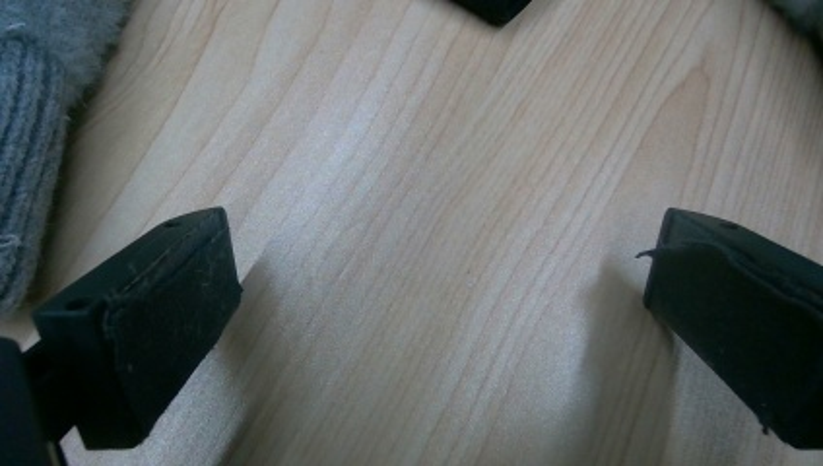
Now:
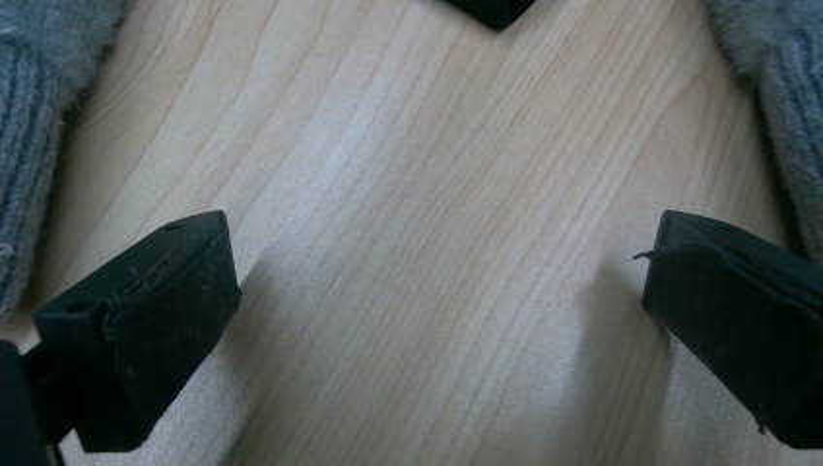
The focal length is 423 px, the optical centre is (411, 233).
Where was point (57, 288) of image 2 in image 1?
[62, 283]
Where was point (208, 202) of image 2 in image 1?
[214, 196]
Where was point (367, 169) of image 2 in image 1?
[371, 162]
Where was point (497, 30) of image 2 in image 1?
[497, 26]
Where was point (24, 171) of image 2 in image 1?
[31, 165]
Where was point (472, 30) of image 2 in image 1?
[473, 26]
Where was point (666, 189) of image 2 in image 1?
[668, 178]
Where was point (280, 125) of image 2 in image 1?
[284, 120]
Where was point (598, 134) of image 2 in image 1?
[599, 126]
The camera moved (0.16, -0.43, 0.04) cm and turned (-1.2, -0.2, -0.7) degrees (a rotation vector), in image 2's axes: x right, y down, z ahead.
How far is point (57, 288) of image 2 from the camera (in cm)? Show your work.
In image 1: (62, 283)
Lens distortion: small
Without the rotation = (62, 283) rotated by (1.2, 0.2, 0.7) degrees = (65, 270)
Disparity in y = 270 - 288 = -18 px
Pixels from centre = 270 - 233 = 37 px
Depth = (focal length * move down - pixels from centre * move ahead) / disparity = (423 * (-0.43) - 37 * 0.04) / (-18) = (-181.89 - 1.48) / (-18) = -183.37 / (-18) = 10.2 cm
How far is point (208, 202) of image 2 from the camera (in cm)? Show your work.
In image 1: (214, 196)
Lens distortion: small
Without the rotation = (214, 196) rotated by (1.2, 0.2, 0.7) degrees = (216, 185)
Disparity in y = 185 - 202 = -17 px
Pixels from centre = 185 - 233 = -48 px
Depth = (focal length * move down - pixels from centre * move ahead) / disparity = (423 * (-0.43) - (-48) * 0.04) / (-17) = (-181.89 - (-1.92)) / (-17) = -179.97 / (-17) = 10.6 cm
